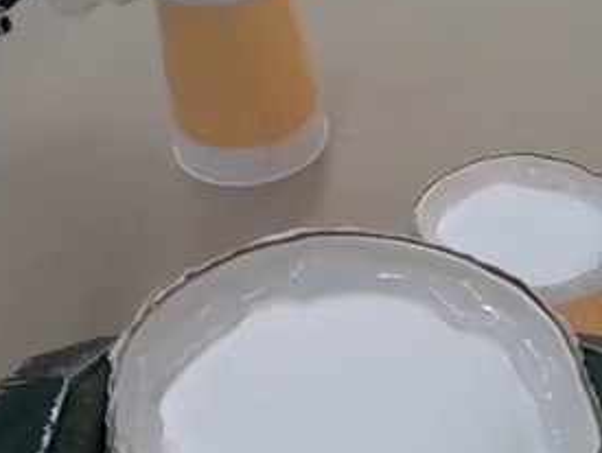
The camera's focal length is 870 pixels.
Would you say pixel (27, 285) or pixel (434, 403) is farther from the camera?
(A) pixel (27, 285)
(B) pixel (434, 403)
=> (A) pixel (27, 285)
Judging from the image, how far is pixel (53, 322) from pixel (250, 359)?
(A) 5.5 inches
(B) 3.1 inches
(C) 16.9 inches
(D) 9.6 inches
=> (D) 9.6 inches
So how far away from us is pixel (250, 359) in this picture?
(A) 3.8 inches
(B) 1.9 inches
=> (A) 3.8 inches
